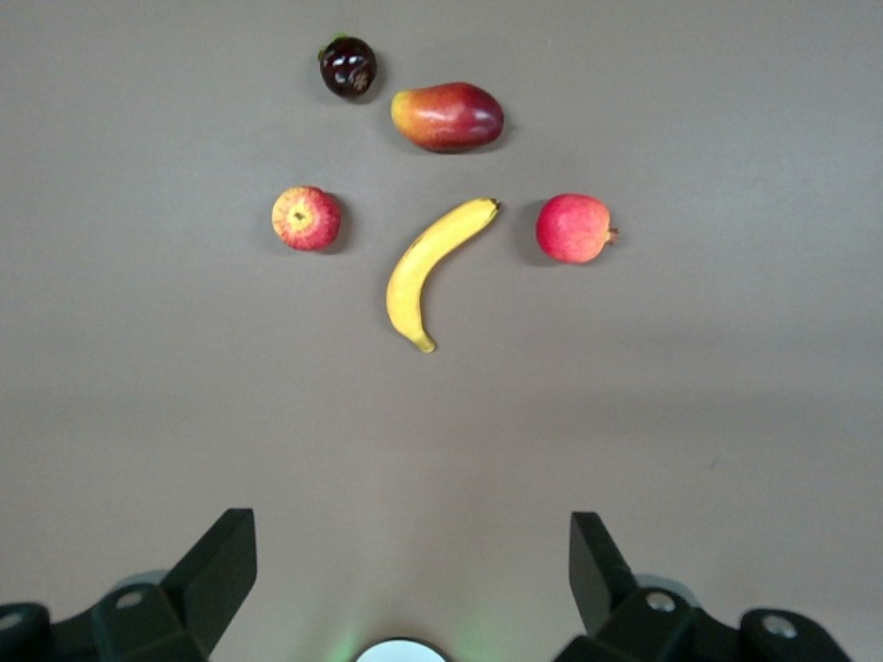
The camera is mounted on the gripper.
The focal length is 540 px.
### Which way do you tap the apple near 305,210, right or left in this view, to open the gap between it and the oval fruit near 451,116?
Left

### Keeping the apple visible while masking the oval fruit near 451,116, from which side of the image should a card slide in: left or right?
Right

